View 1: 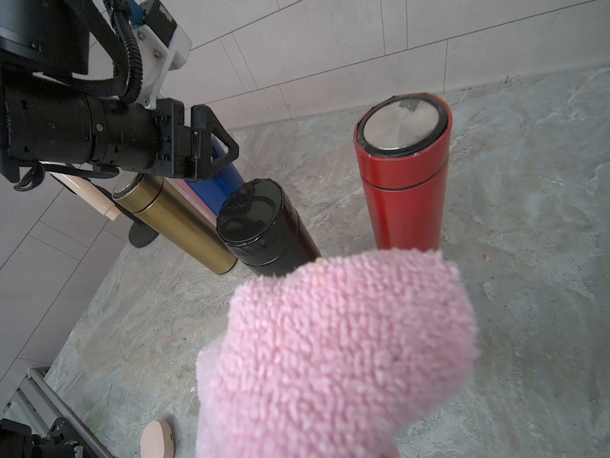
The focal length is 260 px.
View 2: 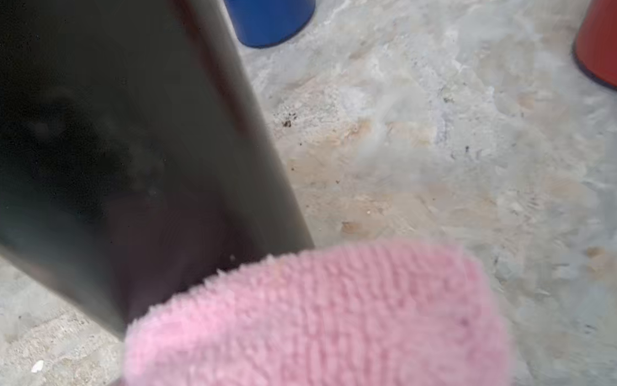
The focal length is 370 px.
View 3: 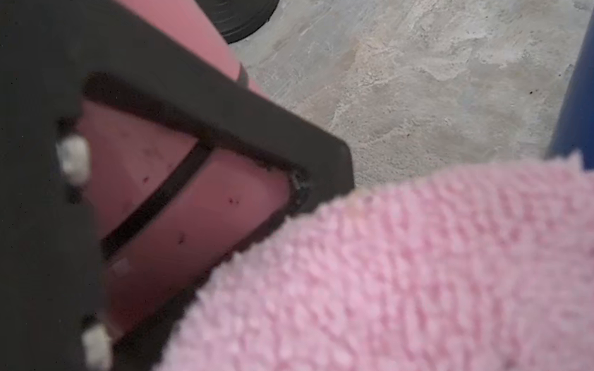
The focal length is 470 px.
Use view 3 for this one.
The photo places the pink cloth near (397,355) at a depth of 2.1 inches.
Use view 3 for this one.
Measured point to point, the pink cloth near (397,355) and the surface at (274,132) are 1.9 inches apart.
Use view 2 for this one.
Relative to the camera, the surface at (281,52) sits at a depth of 11.8 inches.
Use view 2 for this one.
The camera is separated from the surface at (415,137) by 9.1 inches.
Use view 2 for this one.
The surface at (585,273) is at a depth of 7.1 inches.
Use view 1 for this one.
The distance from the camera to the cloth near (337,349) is 2.0 inches.
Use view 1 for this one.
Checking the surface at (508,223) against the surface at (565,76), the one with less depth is the surface at (508,223).
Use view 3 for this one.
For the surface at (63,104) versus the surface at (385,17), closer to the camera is the surface at (63,104).
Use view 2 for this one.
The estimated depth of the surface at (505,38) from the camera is 10.1 inches.
